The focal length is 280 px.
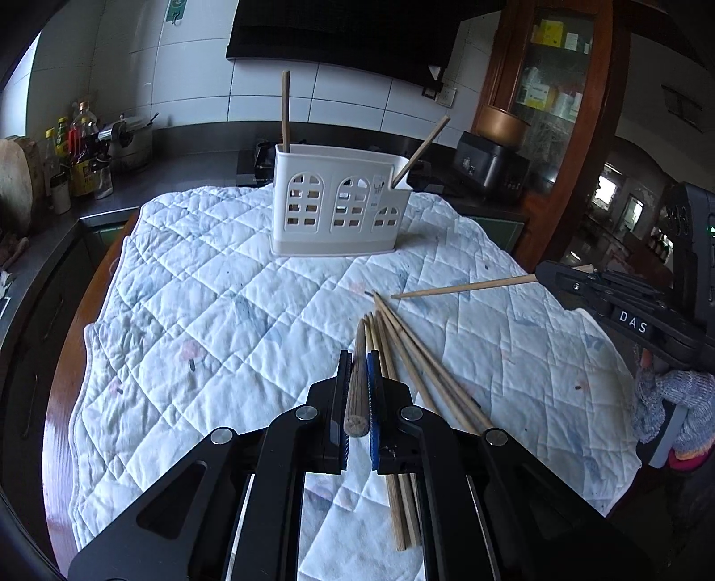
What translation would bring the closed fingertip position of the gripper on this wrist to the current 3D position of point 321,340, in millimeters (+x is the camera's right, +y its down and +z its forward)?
(-39, 16, 139)

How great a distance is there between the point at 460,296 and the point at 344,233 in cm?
18.9

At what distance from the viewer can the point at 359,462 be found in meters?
0.18

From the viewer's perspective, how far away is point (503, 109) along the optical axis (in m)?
1.02

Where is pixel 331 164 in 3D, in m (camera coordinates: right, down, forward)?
(-0.034, -0.148, 0.303)

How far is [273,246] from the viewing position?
0.37 meters

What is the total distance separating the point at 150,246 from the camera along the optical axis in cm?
32.6

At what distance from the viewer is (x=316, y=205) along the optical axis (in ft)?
1.11

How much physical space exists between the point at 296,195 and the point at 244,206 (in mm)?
207

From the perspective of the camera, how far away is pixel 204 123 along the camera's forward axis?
786 millimetres

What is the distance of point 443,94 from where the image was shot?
103.8 centimetres

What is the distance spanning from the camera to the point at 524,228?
3.461 ft

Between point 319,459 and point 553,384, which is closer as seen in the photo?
point 319,459

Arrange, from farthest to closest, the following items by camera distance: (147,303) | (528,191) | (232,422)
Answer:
(528,191)
(147,303)
(232,422)

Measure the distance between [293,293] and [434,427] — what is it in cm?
26.9

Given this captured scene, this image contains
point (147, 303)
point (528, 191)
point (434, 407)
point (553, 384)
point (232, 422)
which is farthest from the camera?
point (528, 191)

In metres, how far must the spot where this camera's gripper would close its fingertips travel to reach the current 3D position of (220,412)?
0.14

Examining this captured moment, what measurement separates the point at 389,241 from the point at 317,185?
0.15 m

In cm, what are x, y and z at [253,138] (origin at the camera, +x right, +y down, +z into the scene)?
(-41.6, -58.3, 89.9)

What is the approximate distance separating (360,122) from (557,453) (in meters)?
1.24

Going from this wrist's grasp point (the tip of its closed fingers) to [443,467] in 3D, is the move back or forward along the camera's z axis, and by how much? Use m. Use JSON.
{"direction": "back", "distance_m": 0.080}

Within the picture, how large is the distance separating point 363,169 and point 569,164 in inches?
40.45

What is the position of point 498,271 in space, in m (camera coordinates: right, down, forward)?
(0.254, -0.032, 0.463)

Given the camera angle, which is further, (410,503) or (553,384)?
(553,384)

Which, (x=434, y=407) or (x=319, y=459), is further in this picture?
(x=434, y=407)

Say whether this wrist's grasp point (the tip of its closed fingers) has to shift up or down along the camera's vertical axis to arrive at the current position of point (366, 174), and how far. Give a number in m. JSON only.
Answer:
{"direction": "up", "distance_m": 0.179}

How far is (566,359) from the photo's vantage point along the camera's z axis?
12.25 inches
